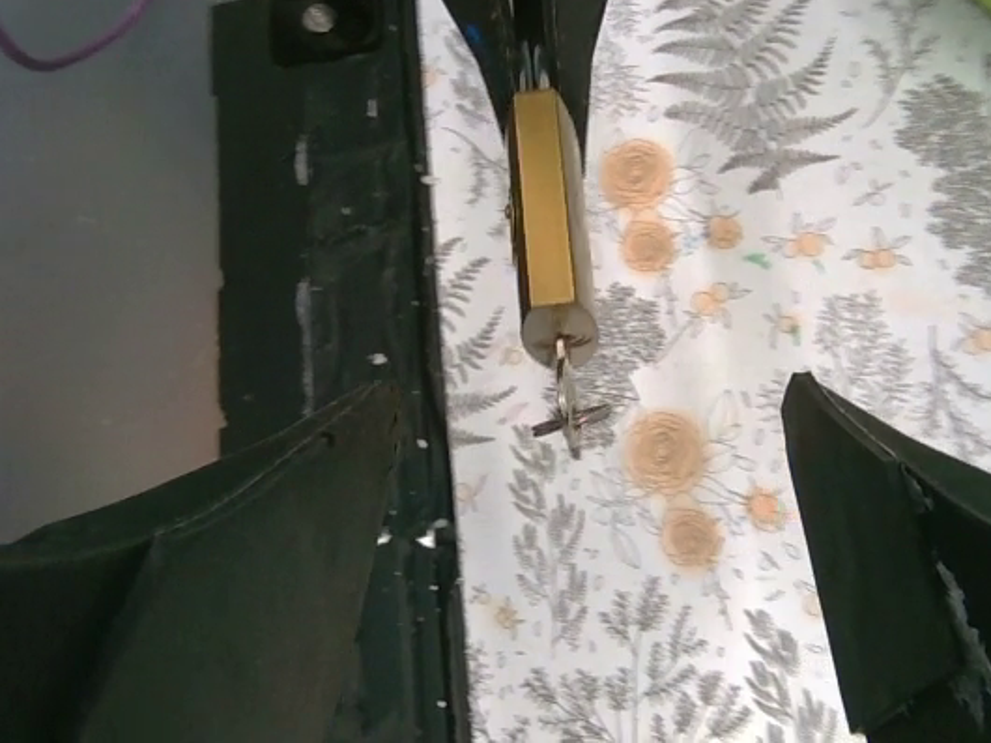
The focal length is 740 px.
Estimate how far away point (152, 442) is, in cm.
40.6
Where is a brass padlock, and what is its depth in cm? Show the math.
Position in the image: (550, 238)
Edges: (536, 91), (560, 339)
Apparent span = sqrt((560 - 536)**2 + (339 - 91)**2) = 249 px
Real span ~ 4.9 cm
Distance from the camera = focal length * real span / apparent span = 740 * 4.9 / 249 = 14.6 cm
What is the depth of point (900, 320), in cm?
35.7
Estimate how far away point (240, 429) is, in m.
0.399
